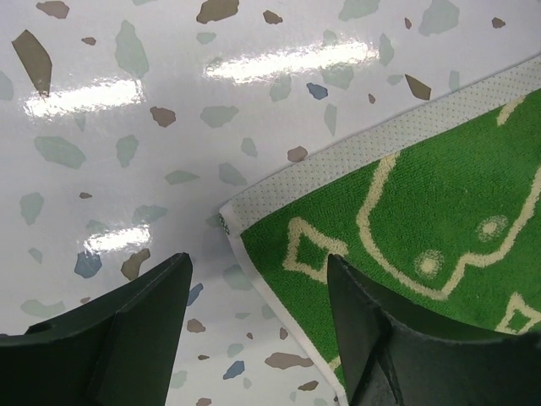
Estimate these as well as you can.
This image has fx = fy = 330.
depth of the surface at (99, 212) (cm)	15.6
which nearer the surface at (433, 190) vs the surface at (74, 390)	surface at (74, 390)
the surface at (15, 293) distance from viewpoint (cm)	15.9
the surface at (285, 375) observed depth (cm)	20.5
